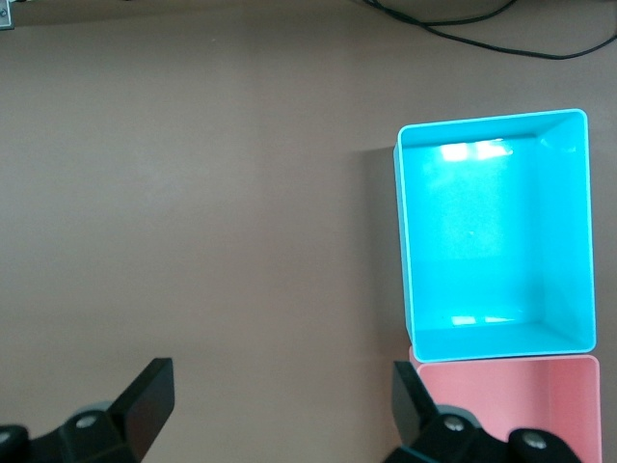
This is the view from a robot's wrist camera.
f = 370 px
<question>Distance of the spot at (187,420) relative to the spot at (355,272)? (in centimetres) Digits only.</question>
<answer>38.1</answer>
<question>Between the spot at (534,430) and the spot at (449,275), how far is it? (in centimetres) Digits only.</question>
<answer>51.4</answer>
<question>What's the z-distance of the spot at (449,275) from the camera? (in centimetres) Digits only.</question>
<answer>58.7</answer>
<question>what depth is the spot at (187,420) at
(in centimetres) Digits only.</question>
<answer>63.0</answer>
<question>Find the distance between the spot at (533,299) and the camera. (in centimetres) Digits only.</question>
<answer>58.0</answer>
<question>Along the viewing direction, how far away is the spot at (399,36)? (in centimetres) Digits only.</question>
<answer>56.1</answer>
